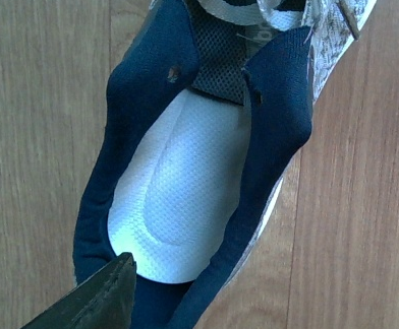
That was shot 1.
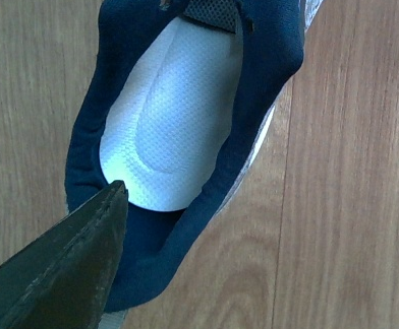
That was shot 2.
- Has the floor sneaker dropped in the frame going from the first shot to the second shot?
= no
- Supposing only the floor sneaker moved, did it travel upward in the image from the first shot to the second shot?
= yes
